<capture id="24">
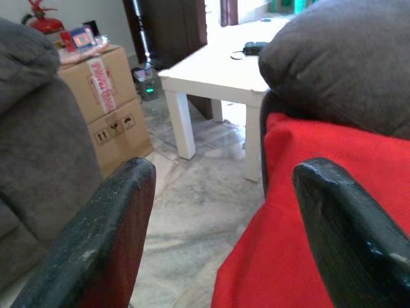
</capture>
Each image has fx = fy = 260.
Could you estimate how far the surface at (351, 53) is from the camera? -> 10.9 inches.
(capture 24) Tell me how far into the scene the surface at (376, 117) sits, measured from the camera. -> 10.7 inches.
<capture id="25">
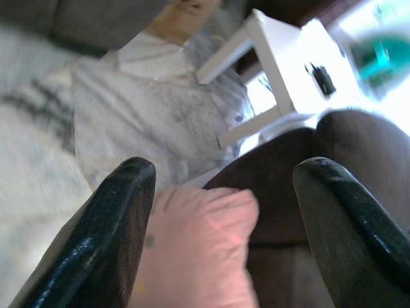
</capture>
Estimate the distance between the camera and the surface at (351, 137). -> 16.3 inches.
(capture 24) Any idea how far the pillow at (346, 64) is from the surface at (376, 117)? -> 2.6 inches.
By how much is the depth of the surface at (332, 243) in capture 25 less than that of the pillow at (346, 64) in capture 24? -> 8.1 inches.
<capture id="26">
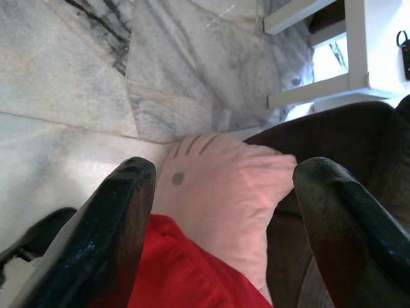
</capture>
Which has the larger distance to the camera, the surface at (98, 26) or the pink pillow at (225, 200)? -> The surface at (98, 26).
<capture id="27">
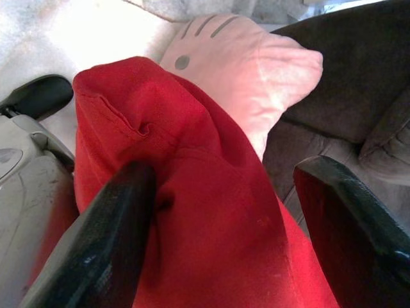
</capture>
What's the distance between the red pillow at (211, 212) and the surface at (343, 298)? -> 1.7 inches.
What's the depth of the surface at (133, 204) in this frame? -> 2.8 inches.
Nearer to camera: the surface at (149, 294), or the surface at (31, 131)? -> The surface at (149, 294).
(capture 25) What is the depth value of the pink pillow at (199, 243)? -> 20.2 inches.
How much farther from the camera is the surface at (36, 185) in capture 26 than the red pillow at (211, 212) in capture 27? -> 18.0 inches.
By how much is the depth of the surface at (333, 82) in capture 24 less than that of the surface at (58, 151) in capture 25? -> 14.2 inches.
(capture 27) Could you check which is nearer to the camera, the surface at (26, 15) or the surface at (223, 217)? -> The surface at (223, 217).
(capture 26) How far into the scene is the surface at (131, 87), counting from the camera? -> 25.8 inches.
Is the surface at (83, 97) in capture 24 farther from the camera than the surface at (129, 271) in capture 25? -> Yes.
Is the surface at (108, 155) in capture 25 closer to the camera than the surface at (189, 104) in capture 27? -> No.
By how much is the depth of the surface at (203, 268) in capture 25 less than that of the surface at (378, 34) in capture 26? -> 7.2 inches.
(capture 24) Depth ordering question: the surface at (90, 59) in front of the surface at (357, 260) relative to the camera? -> No.
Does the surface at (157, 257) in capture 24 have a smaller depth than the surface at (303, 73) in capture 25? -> Yes.
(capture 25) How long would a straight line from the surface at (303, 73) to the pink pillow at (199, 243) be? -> 25.7 inches.
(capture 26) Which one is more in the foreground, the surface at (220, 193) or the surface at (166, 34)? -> The surface at (220, 193).
